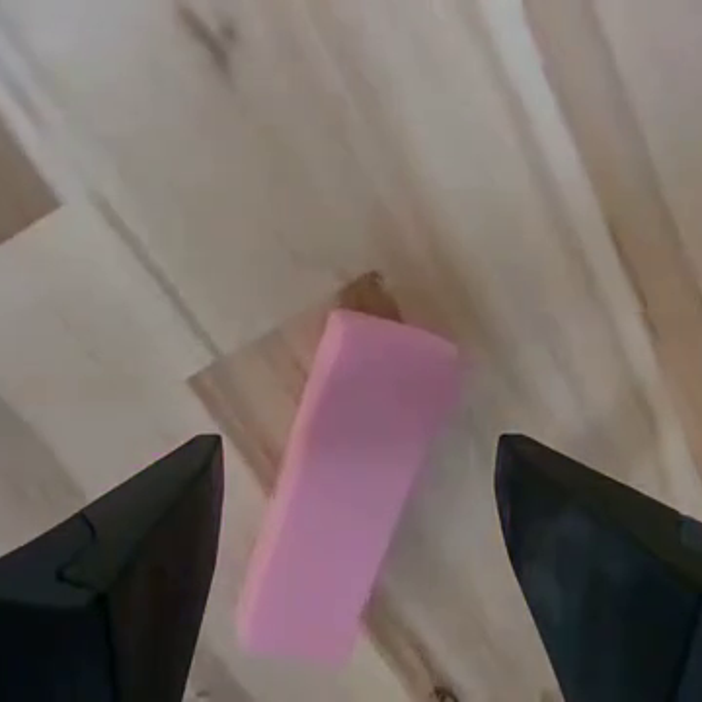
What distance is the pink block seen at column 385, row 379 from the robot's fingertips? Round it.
Around 2cm

